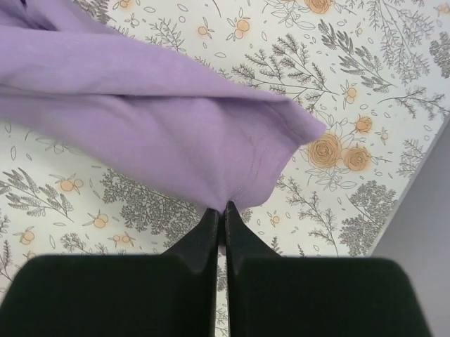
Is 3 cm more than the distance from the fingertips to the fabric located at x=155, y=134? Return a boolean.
False
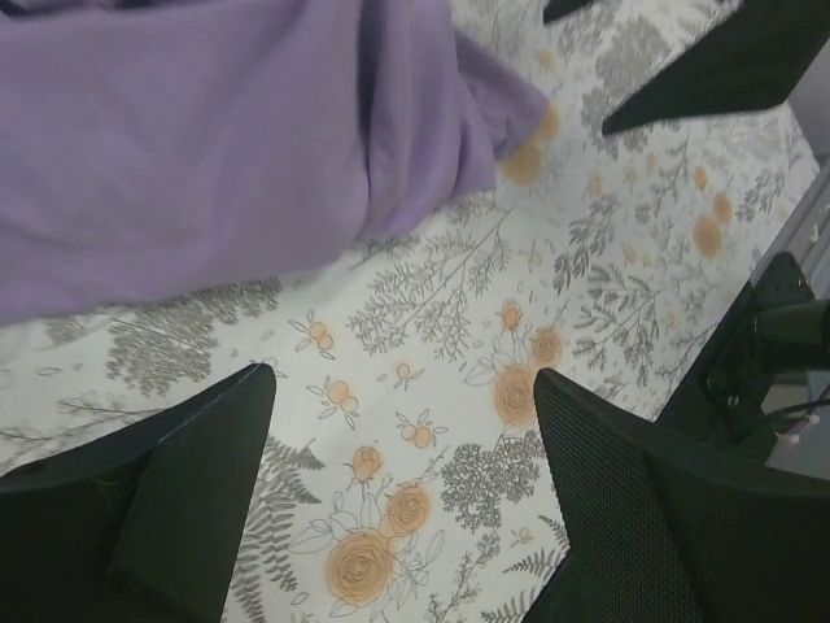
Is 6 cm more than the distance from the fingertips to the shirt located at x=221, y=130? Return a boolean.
False
